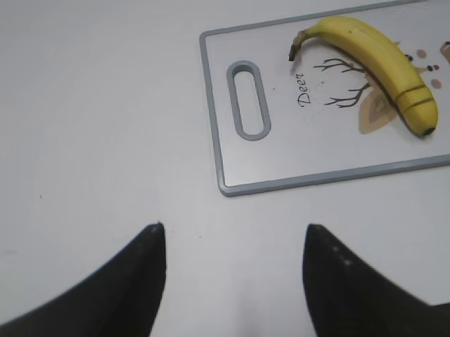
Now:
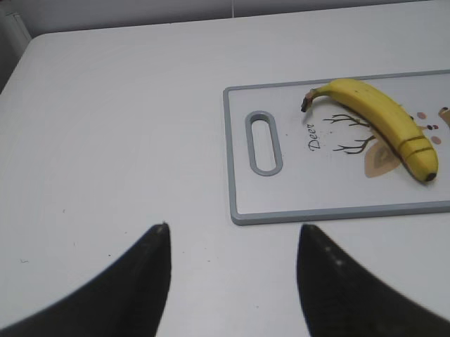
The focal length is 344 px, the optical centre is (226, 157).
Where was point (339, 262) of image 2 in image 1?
on the gripper
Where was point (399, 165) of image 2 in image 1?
[396, 117]
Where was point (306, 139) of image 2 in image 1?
[296, 92]
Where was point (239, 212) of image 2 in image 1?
[227, 184]
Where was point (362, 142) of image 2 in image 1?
[356, 92]
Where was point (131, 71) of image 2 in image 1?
[90, 16]
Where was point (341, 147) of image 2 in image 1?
[333, 100]
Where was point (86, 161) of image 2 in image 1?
[56, 135]
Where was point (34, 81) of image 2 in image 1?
out of view
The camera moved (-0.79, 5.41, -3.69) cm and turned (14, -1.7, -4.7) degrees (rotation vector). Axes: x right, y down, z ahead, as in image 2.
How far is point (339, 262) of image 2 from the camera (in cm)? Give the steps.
Match in image 1: it moves with the camera, so can't triangulate
Estimated depth: about 9.0 cm
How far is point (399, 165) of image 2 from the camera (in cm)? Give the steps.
Match in image 1: (396, 117)
Lens distortion: small
With the camera's turn undone = (396, 117) rotated by (-14, 1.7, 4.7) degrees = (409, 216)
Shift in y = 216 - 165 = 51 px
Pixels from centre = 216 - 157 = 59 px
Depth = (focal length * move down - pixels from centre * move ahead) / shift = (344 * 5.41 - 59 * (-3.69)) / 51 = (1861.04 - (-217.71)) / 51 = 2078.75 / 51 = 40.8 cm
